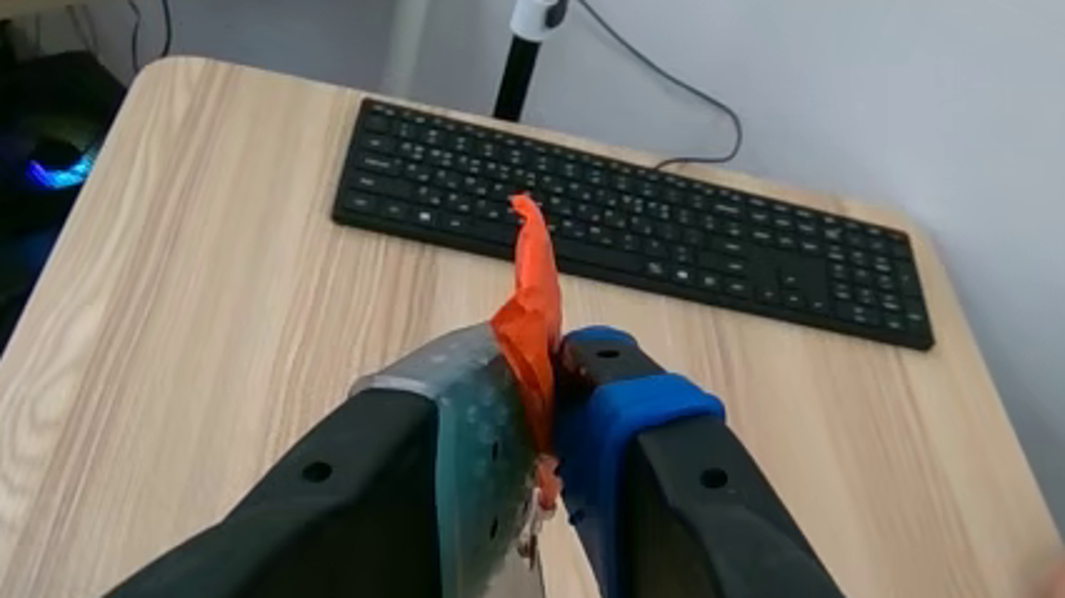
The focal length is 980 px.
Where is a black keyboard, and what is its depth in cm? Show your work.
Position in the image: (428, 176)
Edge pixels: (348, 159), (919, 285)
Size in the image = sqrt((919 - 348)^2 + (285 - 159)^2) = 585 px
Real size: about 40.7 cm
Depth = focal length * real size / size in the image = 980 * 40.7 / 585 = 68.2 cm
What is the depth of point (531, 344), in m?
0.122
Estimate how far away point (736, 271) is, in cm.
66.2
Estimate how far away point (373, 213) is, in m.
0.589
